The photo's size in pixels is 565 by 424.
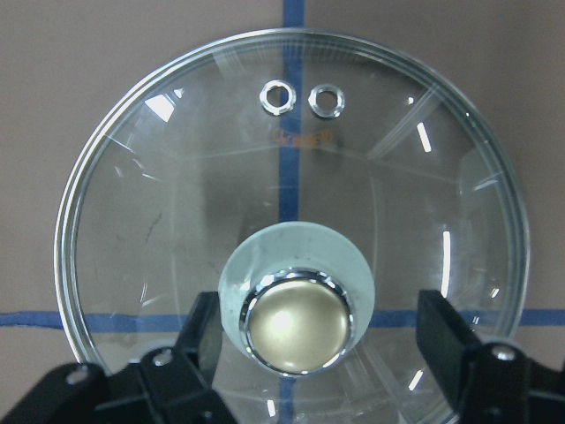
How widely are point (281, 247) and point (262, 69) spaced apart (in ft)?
0.292

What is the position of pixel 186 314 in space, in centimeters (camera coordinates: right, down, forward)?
(-5.5, 5.6, 22.1)

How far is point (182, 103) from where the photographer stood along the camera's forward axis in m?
0.201

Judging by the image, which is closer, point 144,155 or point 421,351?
point 421,351

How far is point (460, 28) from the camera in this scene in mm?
199

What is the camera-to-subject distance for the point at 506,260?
0.727 ft

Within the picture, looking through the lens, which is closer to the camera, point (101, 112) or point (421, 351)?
point (421, 351)

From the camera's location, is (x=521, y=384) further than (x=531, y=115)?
No

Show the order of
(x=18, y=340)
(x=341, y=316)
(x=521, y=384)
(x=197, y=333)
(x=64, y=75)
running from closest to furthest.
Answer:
(x=521, y=384) < (x=197, y=333) < (x=341, y=316) < (x=64, y=75) < (x=18, y=340)

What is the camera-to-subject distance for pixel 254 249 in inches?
6.77

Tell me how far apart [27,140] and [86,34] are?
5.9 centimetres

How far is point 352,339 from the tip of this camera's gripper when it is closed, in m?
0.019

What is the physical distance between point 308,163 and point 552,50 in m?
0.132

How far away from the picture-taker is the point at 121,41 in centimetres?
19.5

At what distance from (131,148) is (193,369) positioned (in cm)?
13.5

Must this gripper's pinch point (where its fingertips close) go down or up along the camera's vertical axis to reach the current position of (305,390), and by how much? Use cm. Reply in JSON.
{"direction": "down", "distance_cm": 6.3}

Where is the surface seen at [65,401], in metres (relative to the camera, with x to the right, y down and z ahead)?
(-0.049, 0.042, 0.090)

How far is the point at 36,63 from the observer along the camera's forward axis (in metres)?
0.195

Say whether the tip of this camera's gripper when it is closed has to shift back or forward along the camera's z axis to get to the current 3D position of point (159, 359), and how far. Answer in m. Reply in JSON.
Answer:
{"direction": "back", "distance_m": 0.054}

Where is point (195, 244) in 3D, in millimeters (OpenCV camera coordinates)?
(-49, 18, 214)

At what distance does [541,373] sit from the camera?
0.097m

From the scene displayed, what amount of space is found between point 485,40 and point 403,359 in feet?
0.566

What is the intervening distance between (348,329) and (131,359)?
131 millimetres

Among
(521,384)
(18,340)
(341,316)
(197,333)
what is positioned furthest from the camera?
(18,340)

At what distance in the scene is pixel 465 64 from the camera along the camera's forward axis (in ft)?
0.664

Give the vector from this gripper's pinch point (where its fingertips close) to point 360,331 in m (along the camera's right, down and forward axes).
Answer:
(0.019, 0.014, 0.020)

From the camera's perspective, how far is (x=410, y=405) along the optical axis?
0.237 m
